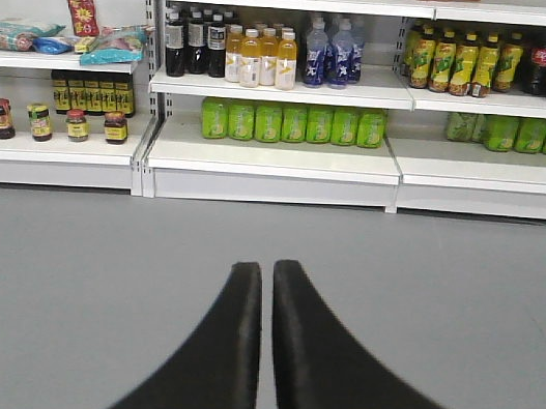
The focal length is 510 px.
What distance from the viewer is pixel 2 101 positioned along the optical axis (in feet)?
5.871

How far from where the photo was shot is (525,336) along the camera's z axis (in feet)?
4.721

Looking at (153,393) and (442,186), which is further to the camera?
(442,186)

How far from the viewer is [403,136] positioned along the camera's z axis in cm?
207.0

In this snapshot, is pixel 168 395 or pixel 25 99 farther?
pixel 25 99

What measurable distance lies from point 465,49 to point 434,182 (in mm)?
460

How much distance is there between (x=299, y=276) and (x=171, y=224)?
1676 millimetres

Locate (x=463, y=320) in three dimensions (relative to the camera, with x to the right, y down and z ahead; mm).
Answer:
(529, 321, 1471)

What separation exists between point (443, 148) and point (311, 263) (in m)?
0.769

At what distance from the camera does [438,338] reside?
1408 mm

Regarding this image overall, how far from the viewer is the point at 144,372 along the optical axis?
1.246 metres

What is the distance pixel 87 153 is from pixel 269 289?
2.672ft

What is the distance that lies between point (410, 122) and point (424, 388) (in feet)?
3.669

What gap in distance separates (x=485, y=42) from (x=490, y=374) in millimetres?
1061

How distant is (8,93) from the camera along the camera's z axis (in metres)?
2.006

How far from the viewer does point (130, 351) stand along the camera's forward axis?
1289 mm

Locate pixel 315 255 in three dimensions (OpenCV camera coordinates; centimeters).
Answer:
(13.5, 16.2, 165.9)

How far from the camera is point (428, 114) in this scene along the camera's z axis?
6.683ft

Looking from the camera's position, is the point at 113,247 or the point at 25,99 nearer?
the point at 113,247

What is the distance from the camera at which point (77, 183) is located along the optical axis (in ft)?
6.029

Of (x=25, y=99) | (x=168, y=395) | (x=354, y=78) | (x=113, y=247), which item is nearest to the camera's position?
(x=168, y=395)

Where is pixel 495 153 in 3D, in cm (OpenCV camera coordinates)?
(85.4, -19.7, 199.0)

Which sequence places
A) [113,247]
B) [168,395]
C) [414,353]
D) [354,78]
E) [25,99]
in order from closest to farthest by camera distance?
[168,395] < [414,353] < [113,247] < [354,78] < [25,99]
